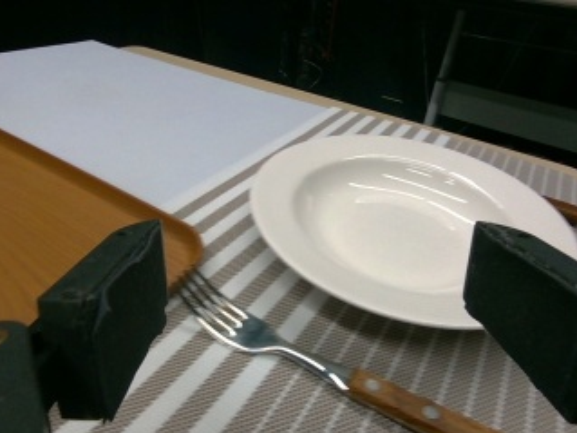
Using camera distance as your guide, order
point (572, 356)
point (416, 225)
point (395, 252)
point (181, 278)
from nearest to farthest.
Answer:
1. point (572, 356)
2. point (181, 278)
3. point (395, 252)
4. point (416, 225)

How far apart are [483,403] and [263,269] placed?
0.140 meters

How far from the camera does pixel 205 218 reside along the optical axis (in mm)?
294

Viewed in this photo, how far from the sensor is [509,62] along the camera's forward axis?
1.502 metres

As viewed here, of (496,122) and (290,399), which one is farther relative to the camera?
(496,122)

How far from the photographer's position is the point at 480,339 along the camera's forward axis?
22.1 cm

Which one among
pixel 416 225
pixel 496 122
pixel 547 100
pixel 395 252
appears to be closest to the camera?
pixel 395 252

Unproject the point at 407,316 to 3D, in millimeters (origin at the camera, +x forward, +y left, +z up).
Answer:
(186, -56, -47)

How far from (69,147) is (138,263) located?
1.161 feet

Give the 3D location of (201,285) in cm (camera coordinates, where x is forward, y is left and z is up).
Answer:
(23.8, 5.3, -4.2)

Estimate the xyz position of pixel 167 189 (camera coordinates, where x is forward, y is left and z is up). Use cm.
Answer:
(32.3, 10.0, 2.2)

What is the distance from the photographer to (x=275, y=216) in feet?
0.818

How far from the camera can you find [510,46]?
147.8 cm

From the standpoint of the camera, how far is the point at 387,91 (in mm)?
1985

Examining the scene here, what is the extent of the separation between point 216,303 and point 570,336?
0.611 feet

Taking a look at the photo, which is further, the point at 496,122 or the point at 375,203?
the point at 496,122

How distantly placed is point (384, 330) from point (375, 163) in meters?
0.160

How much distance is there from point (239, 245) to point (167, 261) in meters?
0.050

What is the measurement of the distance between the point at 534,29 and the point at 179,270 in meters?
1.667

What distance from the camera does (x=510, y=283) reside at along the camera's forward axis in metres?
0.080

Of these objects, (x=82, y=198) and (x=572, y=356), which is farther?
(x=82, y=198)

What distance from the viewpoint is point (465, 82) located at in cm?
161.6

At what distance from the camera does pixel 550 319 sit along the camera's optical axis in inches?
2.78
